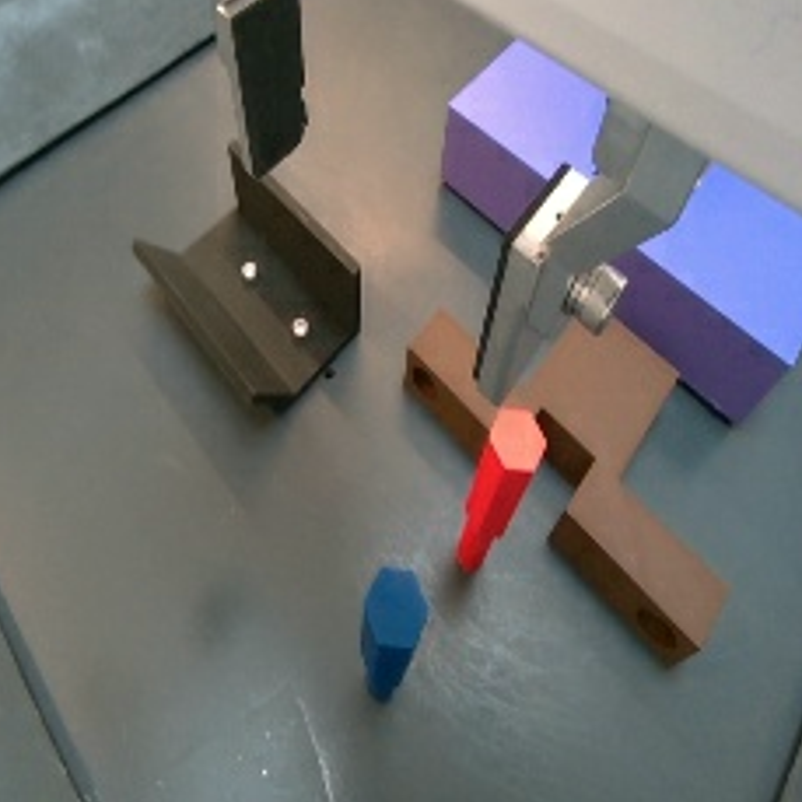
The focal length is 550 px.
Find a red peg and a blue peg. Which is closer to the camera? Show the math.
Red peg: at (499, 488), depth ≈ 22.0 cm
Blue peg: at (397, 628), depth ≈ 18.5 cm
Comparison: 18.5 < 22.0
Closer to the camera: blue peg
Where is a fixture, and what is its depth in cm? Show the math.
Pixel: (260, 295)
Endpoints: (207, 232), (329, 363)
Size in the image = √((329 - 207)² + (363 - 232)²) = 179 px
Physical size ≈ 11.9 cm
Distance from the camera = focal length · physical size / size in the image = 550 · 11.9 / 179 = 36.6 cm
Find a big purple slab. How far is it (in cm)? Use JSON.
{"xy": [733, 278], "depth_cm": 30.7}
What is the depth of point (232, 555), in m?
0.297
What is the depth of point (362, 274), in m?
0.379
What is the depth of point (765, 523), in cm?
30.3
